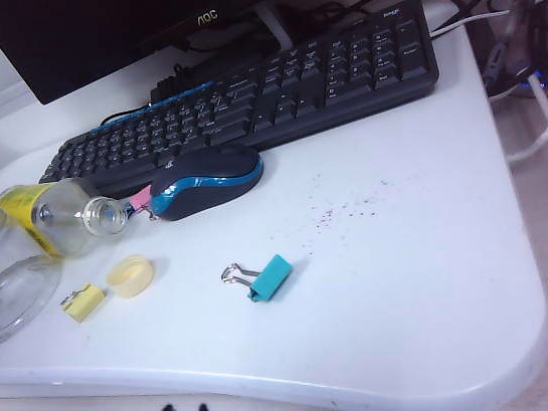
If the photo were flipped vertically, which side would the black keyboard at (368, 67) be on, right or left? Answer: right
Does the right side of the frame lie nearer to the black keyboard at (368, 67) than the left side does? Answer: yes
